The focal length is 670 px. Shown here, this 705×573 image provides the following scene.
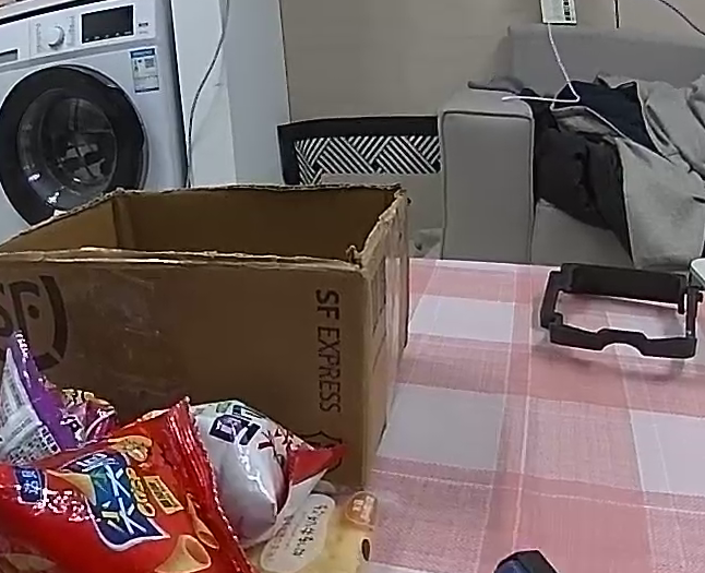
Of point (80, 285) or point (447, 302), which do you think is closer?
point (80, 285)

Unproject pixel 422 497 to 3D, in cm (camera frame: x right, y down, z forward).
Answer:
(3.3, 9.0, 28.3)

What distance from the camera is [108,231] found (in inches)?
16.50

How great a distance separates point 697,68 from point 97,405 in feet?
6.42

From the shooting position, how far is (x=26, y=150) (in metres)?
1.69

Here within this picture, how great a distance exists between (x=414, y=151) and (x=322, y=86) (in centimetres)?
35.4

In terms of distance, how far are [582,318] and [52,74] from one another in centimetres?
156.6

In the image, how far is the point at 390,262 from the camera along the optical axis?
0.31 metres

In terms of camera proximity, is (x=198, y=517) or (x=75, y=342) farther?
(x=75, y=342)

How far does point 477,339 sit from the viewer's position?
441 mm

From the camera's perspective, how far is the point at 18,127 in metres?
1.65

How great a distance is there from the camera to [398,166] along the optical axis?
2.11m

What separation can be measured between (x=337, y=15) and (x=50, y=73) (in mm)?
897

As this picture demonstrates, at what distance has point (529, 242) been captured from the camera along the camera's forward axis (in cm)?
135.3

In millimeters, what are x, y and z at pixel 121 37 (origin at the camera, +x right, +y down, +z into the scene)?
(-550, -645, 1544)

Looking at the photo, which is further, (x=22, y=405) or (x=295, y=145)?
(x=295, y=145)

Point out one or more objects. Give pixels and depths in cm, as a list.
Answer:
- big red chip bag (117, 524): 15.3 cm
- box (204, 293): 26.2 cm

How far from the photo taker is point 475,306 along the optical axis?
50.2cm
